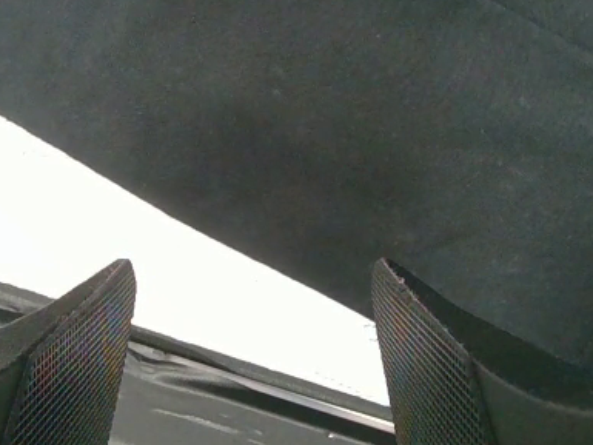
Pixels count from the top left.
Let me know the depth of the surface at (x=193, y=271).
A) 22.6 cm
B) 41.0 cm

A) 22.6 cm

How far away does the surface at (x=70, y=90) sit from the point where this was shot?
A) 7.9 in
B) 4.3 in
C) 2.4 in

A) 7.9 in

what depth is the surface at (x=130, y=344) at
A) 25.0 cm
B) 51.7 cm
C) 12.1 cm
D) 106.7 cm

A) 25.0 cm

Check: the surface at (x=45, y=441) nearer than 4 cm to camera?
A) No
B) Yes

A) No

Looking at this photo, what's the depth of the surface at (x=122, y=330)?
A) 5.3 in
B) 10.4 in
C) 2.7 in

A) 5.3 in

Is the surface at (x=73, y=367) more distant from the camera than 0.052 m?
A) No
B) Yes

B) Yes

